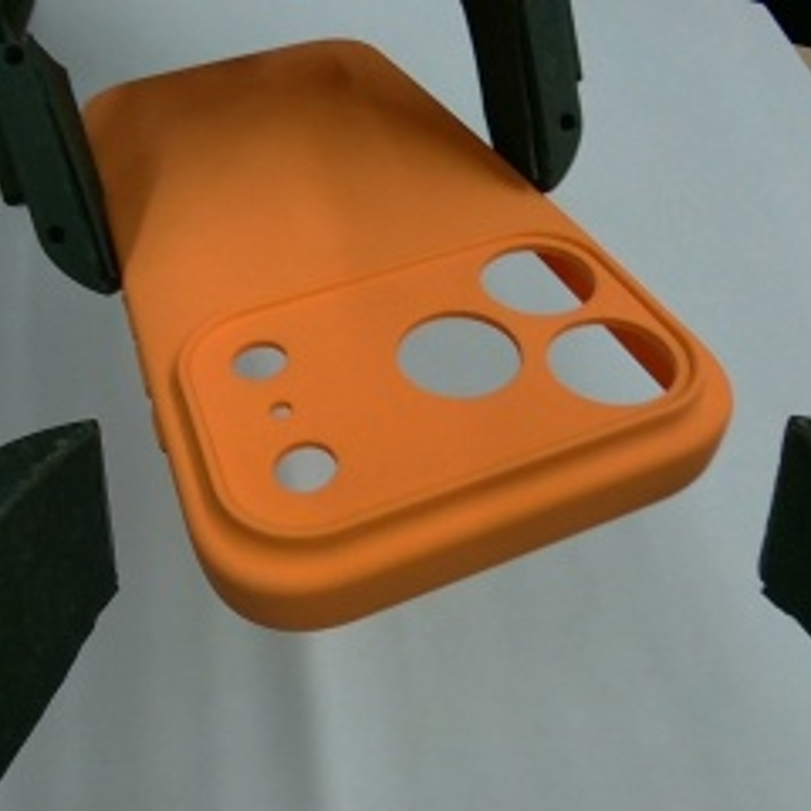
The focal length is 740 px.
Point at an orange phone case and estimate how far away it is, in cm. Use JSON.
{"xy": [319, 211], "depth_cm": 13.0}
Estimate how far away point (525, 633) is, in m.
0.223
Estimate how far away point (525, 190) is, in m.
0.132
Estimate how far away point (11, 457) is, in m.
0.076
